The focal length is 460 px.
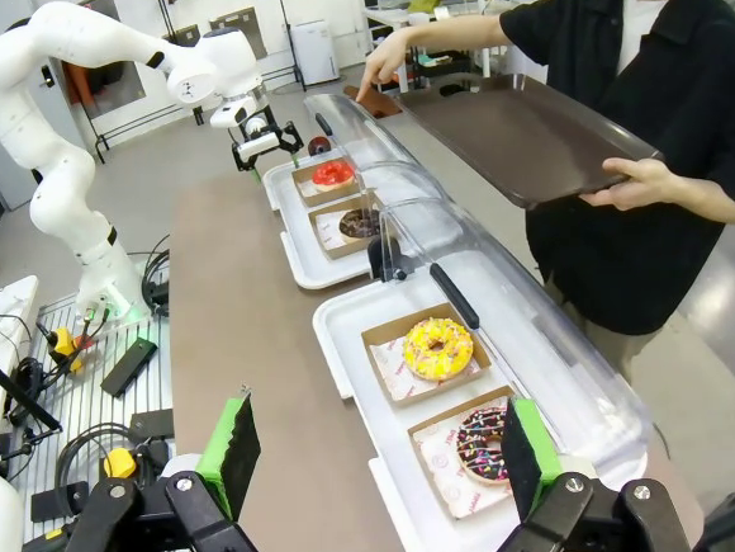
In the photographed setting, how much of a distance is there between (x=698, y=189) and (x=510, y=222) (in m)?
1.791

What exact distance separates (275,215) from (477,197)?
1.645 m

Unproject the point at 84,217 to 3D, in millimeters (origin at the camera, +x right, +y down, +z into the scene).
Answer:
(-610, -127, 853)

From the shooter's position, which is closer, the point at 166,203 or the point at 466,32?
the point at 466,32

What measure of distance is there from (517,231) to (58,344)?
193.8 centimetres

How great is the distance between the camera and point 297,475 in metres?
0.538

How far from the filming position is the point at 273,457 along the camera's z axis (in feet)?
1.838

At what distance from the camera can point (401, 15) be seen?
9.436 ft

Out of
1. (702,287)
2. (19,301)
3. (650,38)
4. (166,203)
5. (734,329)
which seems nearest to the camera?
(650,38)

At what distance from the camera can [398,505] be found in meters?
0.468

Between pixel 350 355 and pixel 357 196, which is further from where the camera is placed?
pixel 357 196

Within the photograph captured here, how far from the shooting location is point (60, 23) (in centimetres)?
59.0

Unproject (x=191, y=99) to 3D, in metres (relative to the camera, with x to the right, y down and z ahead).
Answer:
(-0.329, -0.332, 0.776)

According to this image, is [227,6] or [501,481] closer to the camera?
[501,481]

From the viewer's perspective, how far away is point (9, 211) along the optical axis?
351.2 cm

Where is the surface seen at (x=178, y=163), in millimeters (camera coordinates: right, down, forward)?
(-1451, -868, 3242)

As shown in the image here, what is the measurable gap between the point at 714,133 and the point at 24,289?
1.577 metres

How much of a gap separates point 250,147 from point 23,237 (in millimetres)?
3365

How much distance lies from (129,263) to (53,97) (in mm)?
3473

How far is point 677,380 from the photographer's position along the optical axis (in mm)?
1416

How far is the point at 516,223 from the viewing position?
2172 mm

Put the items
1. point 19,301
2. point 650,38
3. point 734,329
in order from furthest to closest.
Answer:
point 734,329
point 19,301
point 650,38

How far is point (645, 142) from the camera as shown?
477 mm
